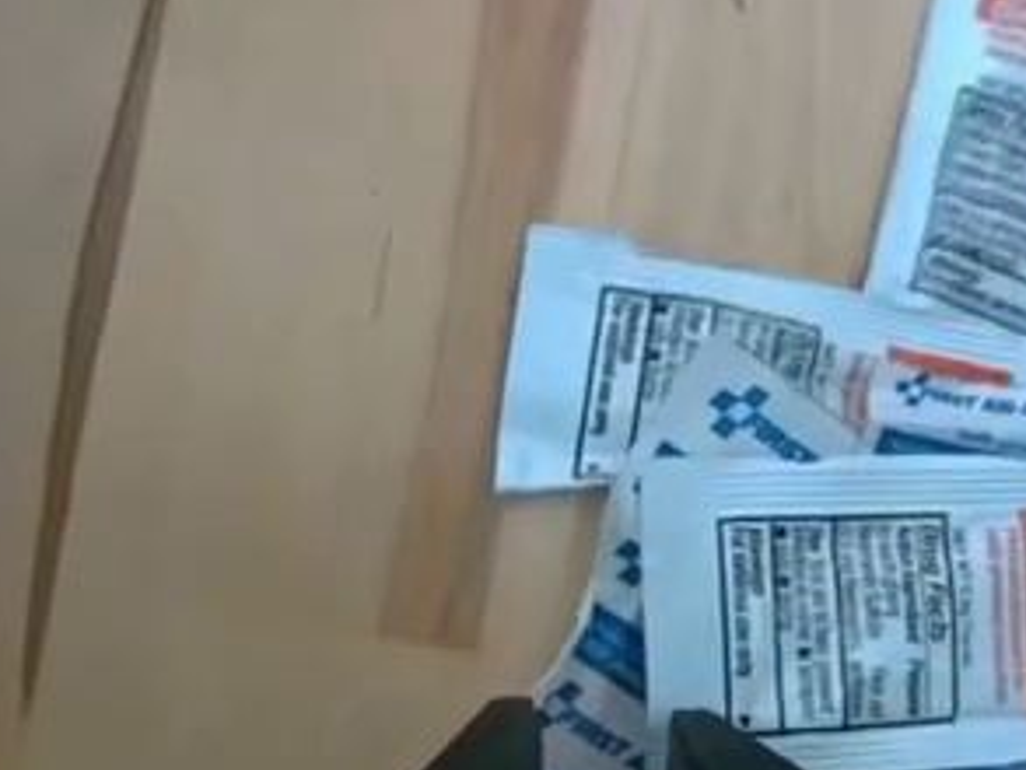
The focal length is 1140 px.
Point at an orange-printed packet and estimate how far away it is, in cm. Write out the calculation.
Location: (929, 610)
Edges: (933, 455), (938, 767)
Size in the image = sqrt((938 - 933)^2 + (767 - 455)^2) = 312 px
Actual size: about 3.3 cm
Distance = focal length * actual size / size in the image = 1140 * 3.3 / 312 = 12.1 cm
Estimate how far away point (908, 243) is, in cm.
12.4
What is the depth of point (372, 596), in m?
0.117
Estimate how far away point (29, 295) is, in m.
0.113
